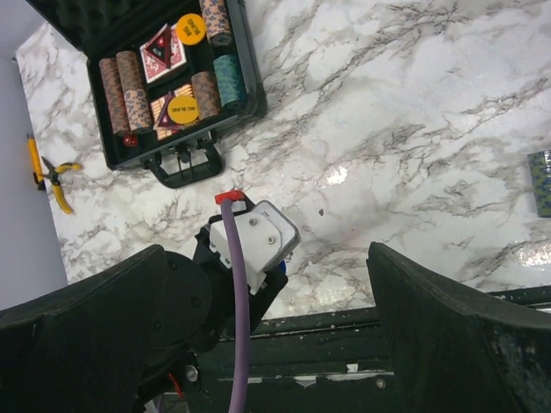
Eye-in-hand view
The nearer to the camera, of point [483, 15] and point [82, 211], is point [483, 15].
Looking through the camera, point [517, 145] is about 0.365 m away.
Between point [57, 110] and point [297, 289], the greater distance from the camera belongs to point [57, 110].
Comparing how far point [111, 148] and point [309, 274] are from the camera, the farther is point [111, 148].
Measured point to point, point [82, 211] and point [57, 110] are 0.237 m apart.
